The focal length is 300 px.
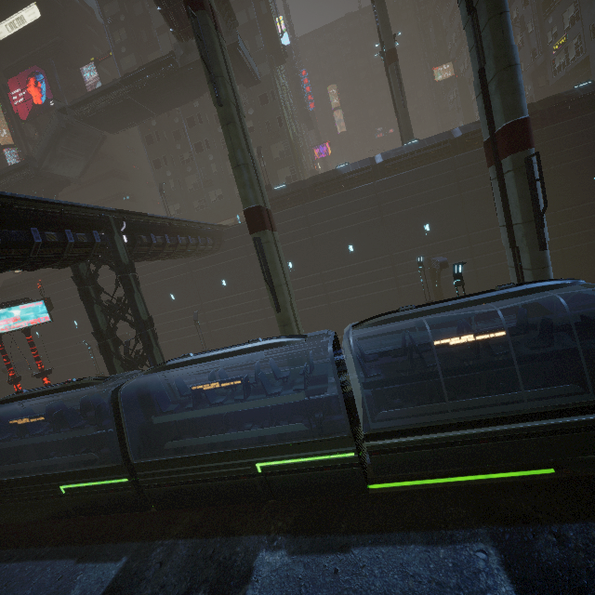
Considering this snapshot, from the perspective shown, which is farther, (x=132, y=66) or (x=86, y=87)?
(x=86, y=87)

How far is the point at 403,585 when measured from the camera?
7523 millimetres

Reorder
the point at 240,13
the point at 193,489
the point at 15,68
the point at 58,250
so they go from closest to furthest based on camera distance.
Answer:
the point at 193,489 < the point at 58,250 < the point at 240,13 < the point at 15,68

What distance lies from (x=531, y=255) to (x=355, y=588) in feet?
40.5

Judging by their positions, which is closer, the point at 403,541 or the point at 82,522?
the point at 403,541

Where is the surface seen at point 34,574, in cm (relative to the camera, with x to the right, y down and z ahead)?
(-972, 1024, 1102)

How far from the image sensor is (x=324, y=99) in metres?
76.3

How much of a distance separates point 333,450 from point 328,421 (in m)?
2.14

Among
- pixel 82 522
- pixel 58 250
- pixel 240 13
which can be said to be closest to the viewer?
pixel 58 250

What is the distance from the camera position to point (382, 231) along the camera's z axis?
24.6 metres

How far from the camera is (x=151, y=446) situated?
38.1 feet

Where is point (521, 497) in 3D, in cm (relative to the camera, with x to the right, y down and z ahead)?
(670, 600, 891)

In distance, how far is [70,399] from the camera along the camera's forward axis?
99.5 ft

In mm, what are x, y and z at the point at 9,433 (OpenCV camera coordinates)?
(-12498, 5916, 12922)

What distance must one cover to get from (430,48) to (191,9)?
2797 inches

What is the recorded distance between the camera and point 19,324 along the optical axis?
17500mm

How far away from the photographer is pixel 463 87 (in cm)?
5384

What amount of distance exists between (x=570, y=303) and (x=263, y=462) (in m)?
22.2

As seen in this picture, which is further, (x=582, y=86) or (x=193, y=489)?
(x=582, y=86)

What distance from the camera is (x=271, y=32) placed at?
1328 inches

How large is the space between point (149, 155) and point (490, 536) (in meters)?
45.0

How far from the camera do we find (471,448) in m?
8.26

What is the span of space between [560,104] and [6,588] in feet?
129
